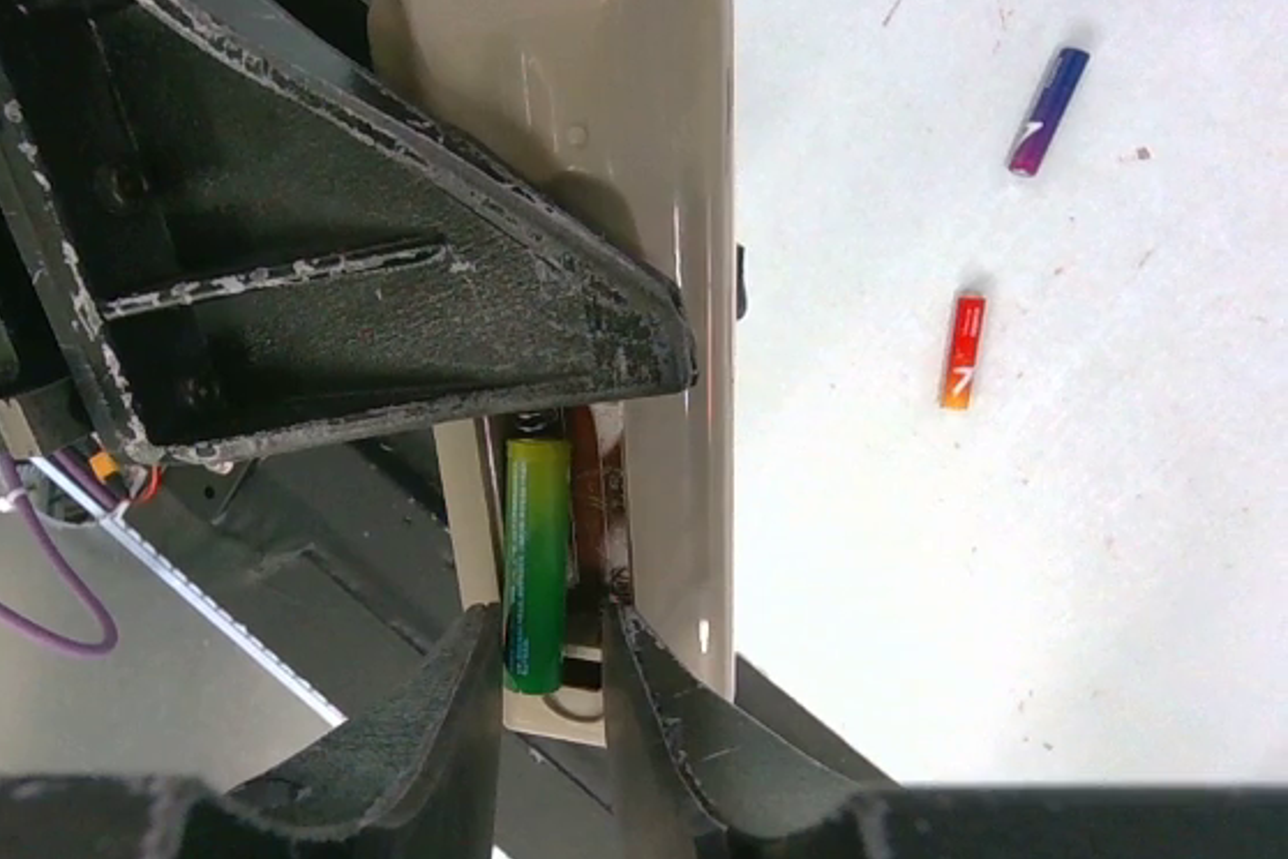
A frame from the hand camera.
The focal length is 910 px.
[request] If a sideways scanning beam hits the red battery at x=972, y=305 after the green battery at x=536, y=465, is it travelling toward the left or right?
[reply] right
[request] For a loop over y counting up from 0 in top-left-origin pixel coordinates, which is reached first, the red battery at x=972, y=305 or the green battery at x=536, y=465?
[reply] the red battery
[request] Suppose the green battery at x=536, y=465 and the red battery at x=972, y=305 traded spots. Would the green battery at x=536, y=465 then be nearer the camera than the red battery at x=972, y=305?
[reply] no
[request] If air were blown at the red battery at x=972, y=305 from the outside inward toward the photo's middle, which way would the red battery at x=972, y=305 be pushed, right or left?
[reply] left
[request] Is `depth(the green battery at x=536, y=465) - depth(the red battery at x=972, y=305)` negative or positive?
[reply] negative
